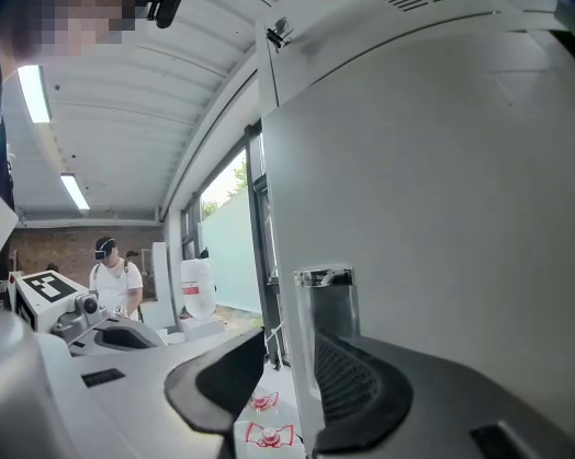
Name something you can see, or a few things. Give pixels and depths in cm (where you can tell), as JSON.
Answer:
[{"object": "metal handle plate", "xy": [334, 297], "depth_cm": 11.4}, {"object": "person", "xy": [112, 276]}]

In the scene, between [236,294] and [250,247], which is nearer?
[250,247]

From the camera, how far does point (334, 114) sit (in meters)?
0.12

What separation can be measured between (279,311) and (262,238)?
2.040 feet

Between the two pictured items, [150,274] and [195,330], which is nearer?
[195,330]

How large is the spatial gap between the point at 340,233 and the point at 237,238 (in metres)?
1.68

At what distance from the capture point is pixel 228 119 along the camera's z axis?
1411 mm

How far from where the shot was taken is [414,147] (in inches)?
3.14

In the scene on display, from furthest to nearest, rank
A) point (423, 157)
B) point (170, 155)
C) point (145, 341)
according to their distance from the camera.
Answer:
point (170, 155) > point (145, 341) > point (423, 157)

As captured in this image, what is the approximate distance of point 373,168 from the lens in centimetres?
9.7

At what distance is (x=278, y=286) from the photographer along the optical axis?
3.847ft

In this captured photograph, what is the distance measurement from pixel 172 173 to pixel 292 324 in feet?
10.45

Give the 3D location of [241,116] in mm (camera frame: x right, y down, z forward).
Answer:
(-428, -1084, 1411)

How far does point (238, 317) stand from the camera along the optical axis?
171.6 centimetres

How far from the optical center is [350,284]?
0.320 feet

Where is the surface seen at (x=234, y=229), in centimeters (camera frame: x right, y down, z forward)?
(-57.3, -0.5, 174.0)

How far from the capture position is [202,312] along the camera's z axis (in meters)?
1.13

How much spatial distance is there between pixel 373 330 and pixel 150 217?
4.92m
